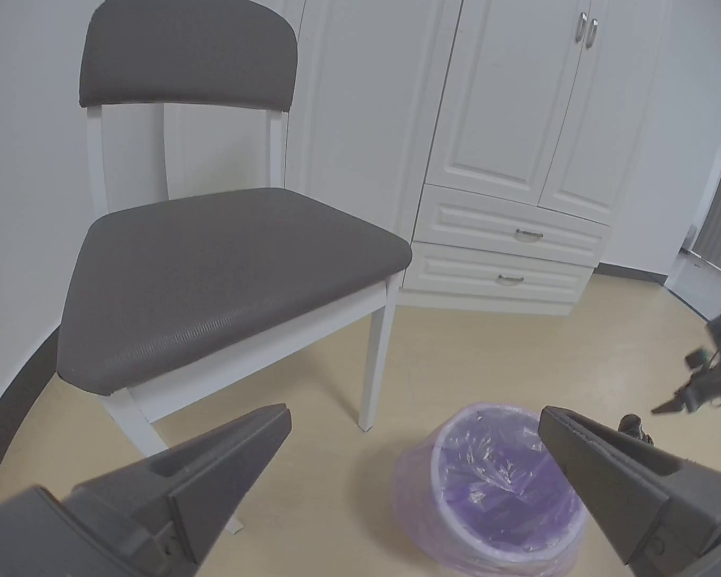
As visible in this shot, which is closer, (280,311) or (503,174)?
(280,311)

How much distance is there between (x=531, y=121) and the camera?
627mm

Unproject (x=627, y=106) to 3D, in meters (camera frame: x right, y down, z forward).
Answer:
(0.869, -0.620, 0.537)

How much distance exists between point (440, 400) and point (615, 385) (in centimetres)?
66.5

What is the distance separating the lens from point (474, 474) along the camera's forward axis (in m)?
0.36

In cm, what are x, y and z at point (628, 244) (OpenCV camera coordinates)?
(186.8, -30.3, 136.6)

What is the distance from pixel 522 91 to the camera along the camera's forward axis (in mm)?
584

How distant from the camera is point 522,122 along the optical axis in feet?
2.07

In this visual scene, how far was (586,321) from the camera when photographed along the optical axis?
3.292 feet

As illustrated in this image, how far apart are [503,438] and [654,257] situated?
93.76 inches

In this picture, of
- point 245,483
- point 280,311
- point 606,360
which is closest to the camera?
point 245,483

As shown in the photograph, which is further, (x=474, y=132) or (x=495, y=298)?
(x=495, y=298)

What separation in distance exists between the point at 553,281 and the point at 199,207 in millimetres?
1141

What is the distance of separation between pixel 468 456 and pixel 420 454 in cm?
8.4

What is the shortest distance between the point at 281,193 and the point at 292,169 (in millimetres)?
297

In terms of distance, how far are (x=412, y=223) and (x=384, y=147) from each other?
24.2 cm

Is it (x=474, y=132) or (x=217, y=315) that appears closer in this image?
(x=217, y=315)

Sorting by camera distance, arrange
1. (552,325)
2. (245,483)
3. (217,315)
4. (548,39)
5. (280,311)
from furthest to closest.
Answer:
(552,325)
(548,39)
(280,311)
(217,315)
(245,483)

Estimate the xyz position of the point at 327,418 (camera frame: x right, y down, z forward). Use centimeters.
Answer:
(-8.2, 29.4, 60.7)

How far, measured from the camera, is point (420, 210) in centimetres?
79.8

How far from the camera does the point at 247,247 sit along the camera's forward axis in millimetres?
301

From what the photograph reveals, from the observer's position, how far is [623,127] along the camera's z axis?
0.58 meters

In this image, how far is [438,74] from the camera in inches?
23.15
